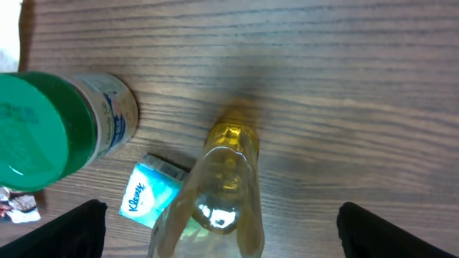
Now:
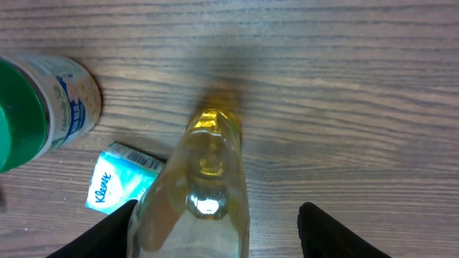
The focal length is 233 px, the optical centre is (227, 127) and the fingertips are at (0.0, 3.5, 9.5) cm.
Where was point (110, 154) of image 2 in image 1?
[144, 165]
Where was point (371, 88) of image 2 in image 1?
[405, 110]
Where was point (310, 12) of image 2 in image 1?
[343, 35]
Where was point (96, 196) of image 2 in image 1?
[129, 205]
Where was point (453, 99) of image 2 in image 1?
out of view
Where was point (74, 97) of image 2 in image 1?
[118, 112]
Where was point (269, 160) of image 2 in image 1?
[296, 178]
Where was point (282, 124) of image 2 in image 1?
[311, 142]
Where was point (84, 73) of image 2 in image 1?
[125, 89]
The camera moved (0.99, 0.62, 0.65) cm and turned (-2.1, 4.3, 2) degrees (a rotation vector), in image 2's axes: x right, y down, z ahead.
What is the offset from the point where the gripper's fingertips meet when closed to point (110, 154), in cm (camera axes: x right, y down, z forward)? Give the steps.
Match in image 1: (144, 165)
Lens distortion: small
Corrected for the turn = (144, 165) rotated by (2.1, -4.3, -2) degrees = (126, 161)
Parallax in x = 126 - 110 = 16 px
Pixels from centre = 126 - 227 = -101 px
Depth = (focal length · move right - pixels from centre · move ahead) / parallax = (233 · 0.99 - (-101) · 0.65) / 16 = (230.67 - (-65.65)) / 16 = 296.32 / 16 = 18.5 cm
Right of the camera = (x - centre x) · depth / focal length = (110 - 227) · 18.5 / 233 = -9.3 cm
Down from the camera = (y - centre y) · depth / focal length = (154 - 127) · 18.5 / 233 = 2.1 cm
Offset = (right, down, depth) - fingertips = (-9.3, 2.1, 18.5) - (0.0, 3.5, 9.5) = (-9.3, -1.4, 9.0) cm
Between the fingers? no
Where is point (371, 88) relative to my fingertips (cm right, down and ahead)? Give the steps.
Match in image 1: (405, 110)
Lens distortion: small
Corrected for the turn = (405, 110) rotated by (2.1, -4.3, -2) degrees = (379, 97)
Parallax in y = 97 - 88 = 9 px, too small to triangulate
Depth by eye ≈ 18.4 cm
Right of the camera = (x - centre x) · depth / focal length = (371 - 227) · 18.4 / 233 = 11.4 cm
Down from the camera = (y - centre y) · depth / focal length = (88 - 127) · 18.4 / 233 = -3.1 cm
Offset = (right, down, depth) - fingertips = (11.4, -3.1, 18.4) - (0.0, 3.5, 9.5) = (11.4, -6.6, 8.9) cm
Between the fingers? no
